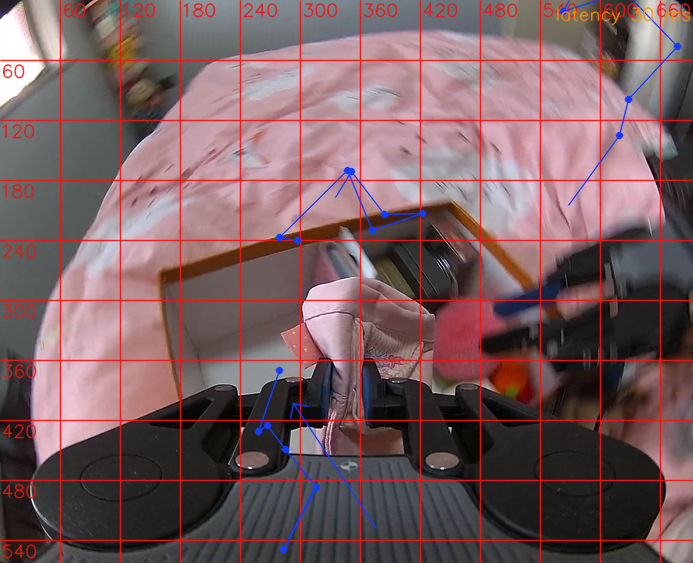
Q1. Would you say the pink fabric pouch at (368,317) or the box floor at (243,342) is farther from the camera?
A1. the box floor

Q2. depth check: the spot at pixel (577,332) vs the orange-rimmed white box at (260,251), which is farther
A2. the orange-rimmed white box at (260,251)

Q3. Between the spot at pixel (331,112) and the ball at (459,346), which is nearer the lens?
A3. the ball at (459,346)

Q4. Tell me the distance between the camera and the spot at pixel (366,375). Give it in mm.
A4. 123 millimetres

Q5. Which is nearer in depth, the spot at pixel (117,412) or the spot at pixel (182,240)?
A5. the spot at pixel (117,412)

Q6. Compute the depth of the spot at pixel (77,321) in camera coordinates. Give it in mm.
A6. 265 millimetres

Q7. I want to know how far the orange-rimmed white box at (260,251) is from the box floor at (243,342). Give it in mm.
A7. 108 millimetres

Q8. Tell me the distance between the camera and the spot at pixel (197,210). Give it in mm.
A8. 382 millimetres

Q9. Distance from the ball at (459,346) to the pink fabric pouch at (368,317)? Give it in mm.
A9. 155 millimetres

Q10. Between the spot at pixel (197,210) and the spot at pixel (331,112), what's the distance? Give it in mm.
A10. 376 millimetres

